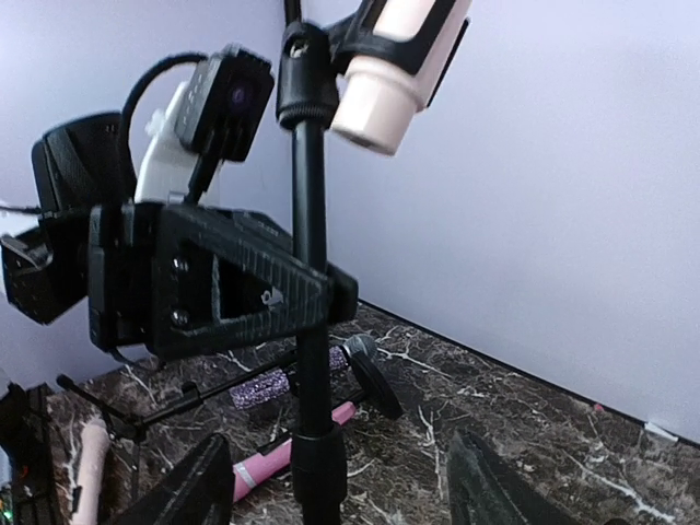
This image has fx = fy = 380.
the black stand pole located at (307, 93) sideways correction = 1.2 cm to the left.
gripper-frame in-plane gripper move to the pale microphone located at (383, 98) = 1.3 cm to the right, then 8.6 cm up.
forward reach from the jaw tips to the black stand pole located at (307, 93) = 7.6 cm.
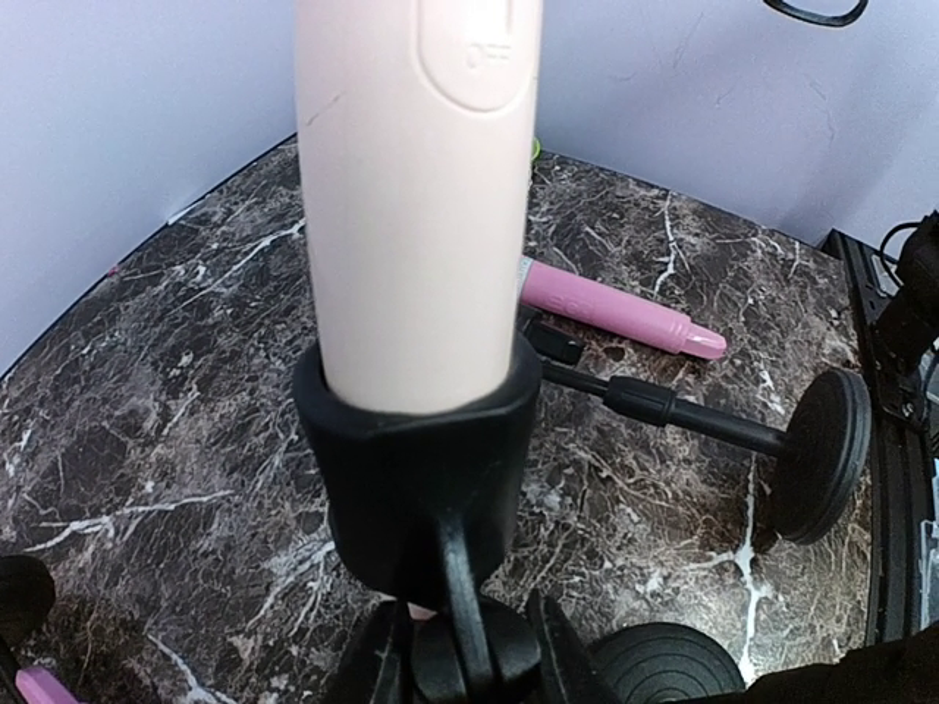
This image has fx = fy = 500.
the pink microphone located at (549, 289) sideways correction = 6.5 cm to the right.
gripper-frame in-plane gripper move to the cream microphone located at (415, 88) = 0.7 cm to the left, then 9.3 cm up.
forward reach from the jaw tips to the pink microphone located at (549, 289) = 29.7 cm.
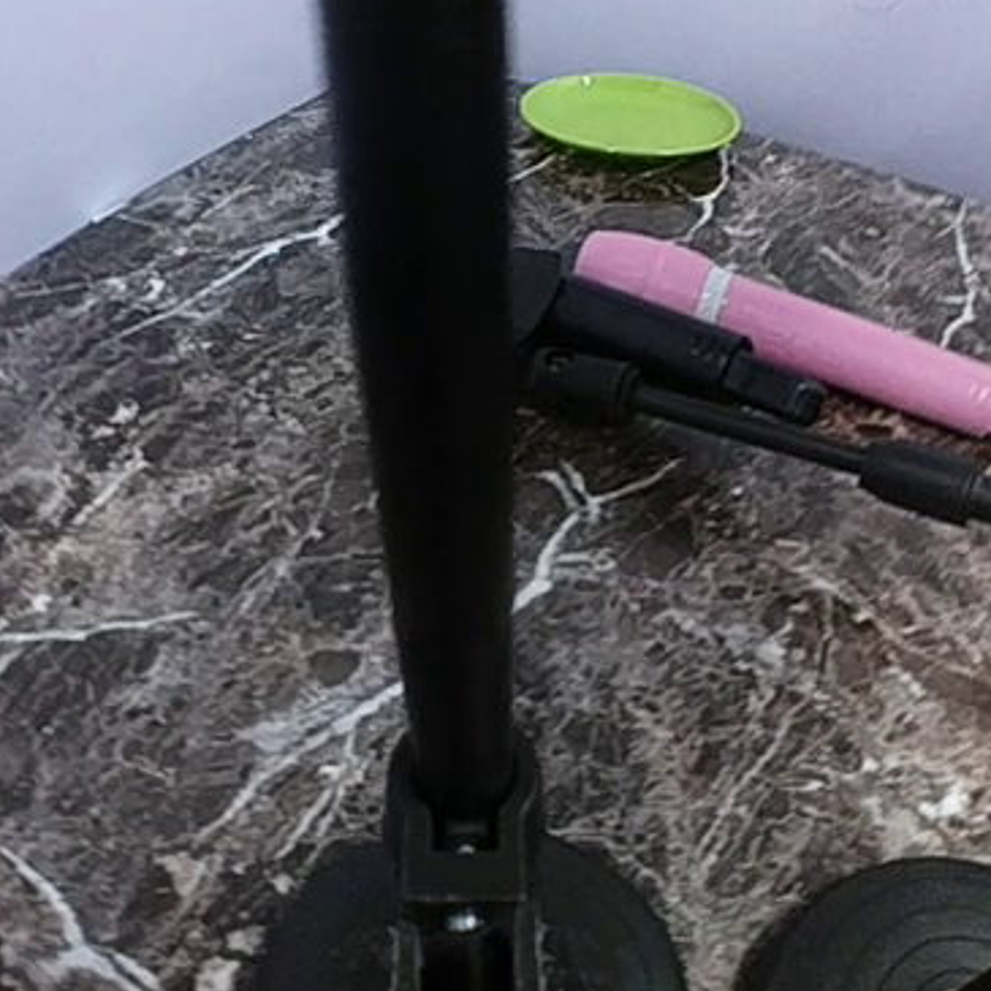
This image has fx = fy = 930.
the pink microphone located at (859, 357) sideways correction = 17.4 cm to the right.
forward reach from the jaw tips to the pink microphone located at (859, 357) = 30.1 cm.
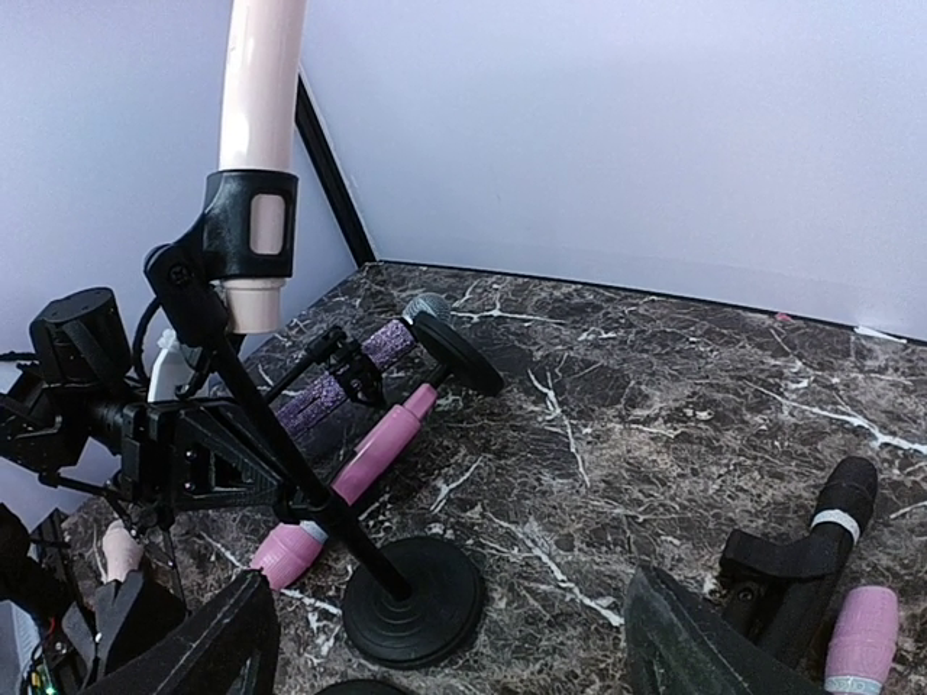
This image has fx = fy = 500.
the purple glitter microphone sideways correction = 6.6 cm to the left.
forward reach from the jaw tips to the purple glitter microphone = 42.1 cm.
